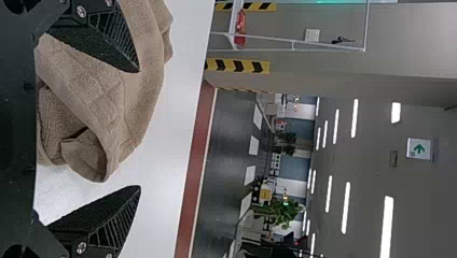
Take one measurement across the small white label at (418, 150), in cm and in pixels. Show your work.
Physical size ≈ 22.4 cm
Opposite edges: (418, 158), (420, 139)
Size in the image = √((420 − 418)² + (158 − 139)²) = 19 px
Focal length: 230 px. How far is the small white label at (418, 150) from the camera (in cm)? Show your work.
Depth = focal length × physical size / size in the image = 230 × 22.4 / 19 = 271.2 cm
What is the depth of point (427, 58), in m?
1.934
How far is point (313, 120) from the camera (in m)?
14.488
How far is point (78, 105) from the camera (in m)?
0.237
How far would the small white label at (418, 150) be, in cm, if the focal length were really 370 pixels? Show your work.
Depth = focal length × physical size / size in the image = 370 × 22.4 / 19 = 436.2 cm
